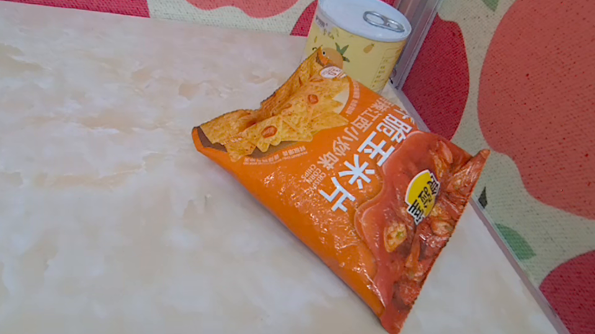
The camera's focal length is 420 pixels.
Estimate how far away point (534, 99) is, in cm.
33.1
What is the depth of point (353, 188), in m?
0.226
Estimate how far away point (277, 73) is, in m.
0.363
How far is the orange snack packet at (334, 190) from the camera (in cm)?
25.0
